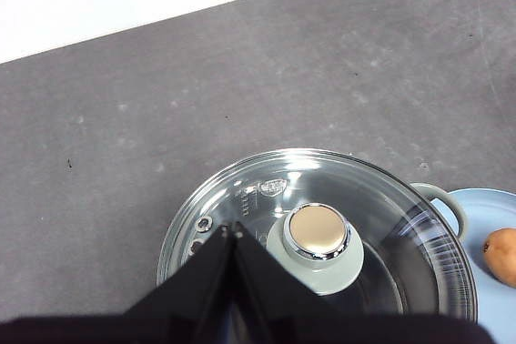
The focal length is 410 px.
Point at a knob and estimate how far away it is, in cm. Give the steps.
Location: (318, 236)
Opposite edges: (285, 215), (354, 280)
Size in pixels = √((354 − 285)² + (280 − 215)²) = 95 px
Real size ≈ 6.6 cm
Distance from the camera = focal length × real size / size in pixels = 410 × 6.6 / 95 = 28.5 cm
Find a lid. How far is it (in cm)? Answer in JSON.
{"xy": [389, 234], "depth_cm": 39.3}
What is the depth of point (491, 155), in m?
0.553
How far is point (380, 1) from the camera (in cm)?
78.0
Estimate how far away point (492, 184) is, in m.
0.526
